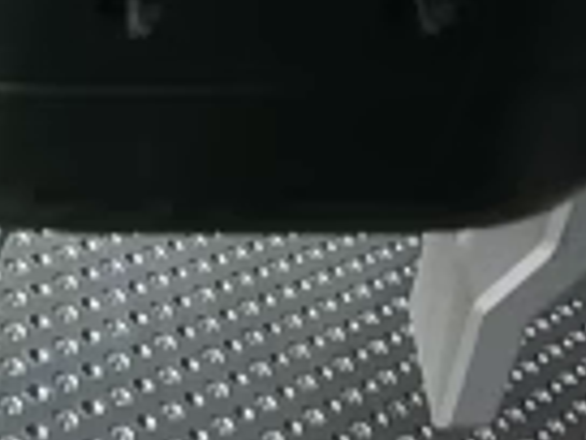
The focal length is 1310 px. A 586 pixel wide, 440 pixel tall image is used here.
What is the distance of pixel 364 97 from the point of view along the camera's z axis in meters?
0.09

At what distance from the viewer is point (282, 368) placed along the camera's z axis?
51.7 cm

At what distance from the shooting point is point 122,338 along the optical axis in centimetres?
48.7

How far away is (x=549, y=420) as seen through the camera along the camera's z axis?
22.53 inches

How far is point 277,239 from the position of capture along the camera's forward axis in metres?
0.60

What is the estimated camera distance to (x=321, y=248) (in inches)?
24.07

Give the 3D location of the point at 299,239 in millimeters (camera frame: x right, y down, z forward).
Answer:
(3, 9, 611)

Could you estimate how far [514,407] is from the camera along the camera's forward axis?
22.38 inches

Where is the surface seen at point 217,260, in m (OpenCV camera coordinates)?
(-0.032, 0.017, 0.563)

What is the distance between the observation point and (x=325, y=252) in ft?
2.00

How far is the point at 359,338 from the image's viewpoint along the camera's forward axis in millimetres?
560

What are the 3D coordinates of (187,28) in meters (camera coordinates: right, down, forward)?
(-0.007, -0.012, 0.084)
